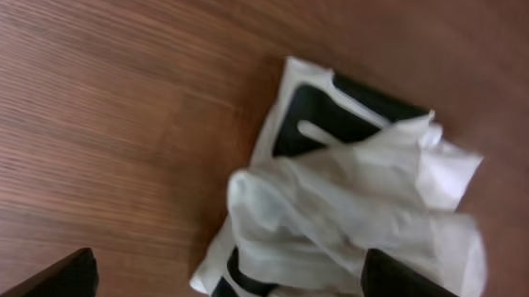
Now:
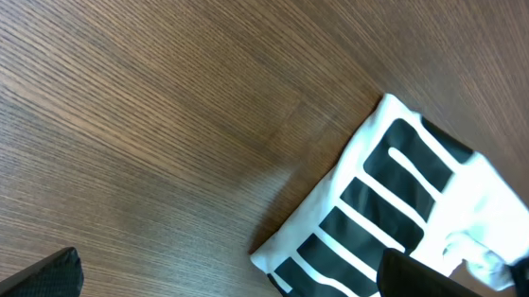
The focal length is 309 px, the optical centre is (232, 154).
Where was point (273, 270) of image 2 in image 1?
[211, 294]
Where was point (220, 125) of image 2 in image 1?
[85, 143]
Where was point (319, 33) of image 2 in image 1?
[175, 7]
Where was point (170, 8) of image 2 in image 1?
out of view
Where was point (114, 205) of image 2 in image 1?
out of view
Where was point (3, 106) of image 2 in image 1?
out of view
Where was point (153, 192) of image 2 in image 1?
[34, 232]
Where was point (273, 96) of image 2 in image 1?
[143, 95]
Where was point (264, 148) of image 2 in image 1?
[155, 158]
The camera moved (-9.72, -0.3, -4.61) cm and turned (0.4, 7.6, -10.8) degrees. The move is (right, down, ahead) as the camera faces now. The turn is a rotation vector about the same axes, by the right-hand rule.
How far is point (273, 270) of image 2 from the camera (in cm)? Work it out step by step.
Match in image 1: (211, 294)
Lens distortion: small
With the camera's turn undone = (211, 294) rotated by (-0.4, -7.6, 10.8) degrees = (142, 289)
Parallax in x = 142 - 273 = -131 px
Pixels from centre = 142 - 232 = -90 px
Depth = (focal length × move right - pixels from centre × move ahead) / parallax = (309 × (-9.72) - (-90) × (-4.61)) / (-131) = (-3003.48 - 414.9) / (-131) = -3418.38 / (-131) = 26.1 cm
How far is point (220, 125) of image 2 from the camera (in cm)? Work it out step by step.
Match in image 1: (85, 143)
Lens distortion: small
With the camera's turn undone = (85, 143) rotated by (-0.4, -7.6, 10.8) degrees = (36, 111)
Parallax in x = 36 - 220 = -184 px
Pixels from centre = 36 - 232 = -196 px
Depth = (focal length × move right - pixels from centre × move ahead) / parallax = (309 × (-9.72) - (-196) × (-4.61)) / (-184) = (-3003.48 - 903.56) / (-184) = -3907.04 / (-184) = 21.2 cm
